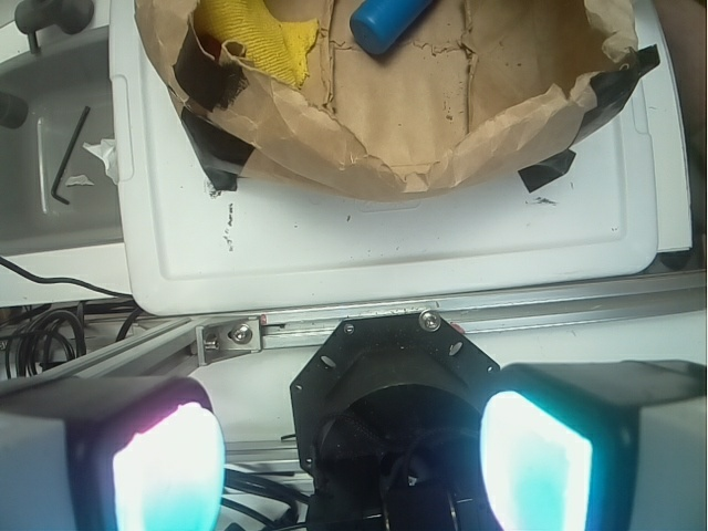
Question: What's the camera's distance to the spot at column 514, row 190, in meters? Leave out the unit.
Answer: 0.272

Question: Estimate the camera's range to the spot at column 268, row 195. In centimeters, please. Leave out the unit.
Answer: 28.1

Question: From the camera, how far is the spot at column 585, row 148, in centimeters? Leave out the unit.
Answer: 27.1

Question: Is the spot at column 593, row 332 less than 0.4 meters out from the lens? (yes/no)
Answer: yes

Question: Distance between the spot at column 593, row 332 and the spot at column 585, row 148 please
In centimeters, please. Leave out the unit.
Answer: 14.3

